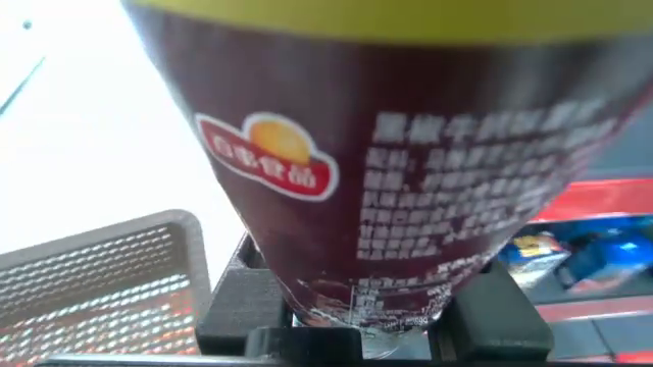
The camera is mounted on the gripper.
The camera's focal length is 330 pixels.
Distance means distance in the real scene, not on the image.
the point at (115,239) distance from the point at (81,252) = 3.4 centimeters.
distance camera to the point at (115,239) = 33.5 centimeters.
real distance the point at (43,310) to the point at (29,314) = 1.2 centimeters.
